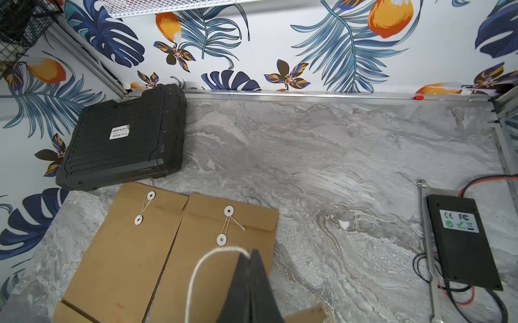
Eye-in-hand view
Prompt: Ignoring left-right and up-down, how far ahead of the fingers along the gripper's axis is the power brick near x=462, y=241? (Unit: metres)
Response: 0.166

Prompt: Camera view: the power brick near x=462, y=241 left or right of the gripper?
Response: right

